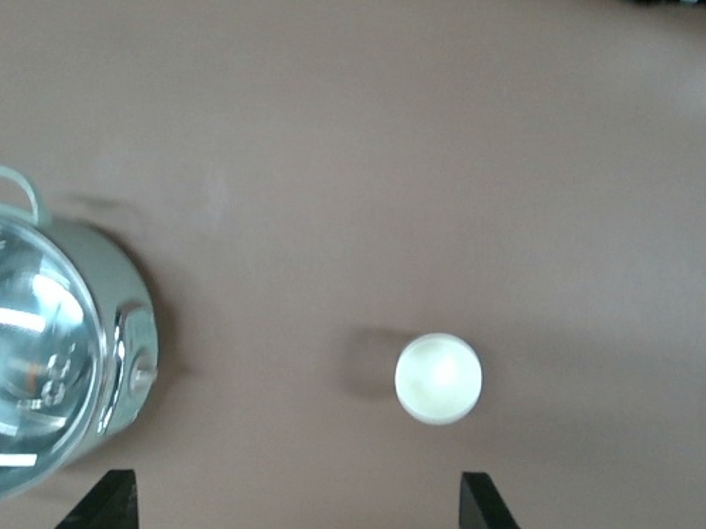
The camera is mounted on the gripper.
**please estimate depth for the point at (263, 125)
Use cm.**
Maybe 57.1cm.

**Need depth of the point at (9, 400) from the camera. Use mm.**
The point at (9, 400) sits about 491mm away.

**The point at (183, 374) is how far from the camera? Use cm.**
56.6cm.

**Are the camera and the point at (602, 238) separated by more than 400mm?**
yep

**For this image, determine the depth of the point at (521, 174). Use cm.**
The camera is 57.4cm from the point at (521, 174).

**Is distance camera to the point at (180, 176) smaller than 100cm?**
yep

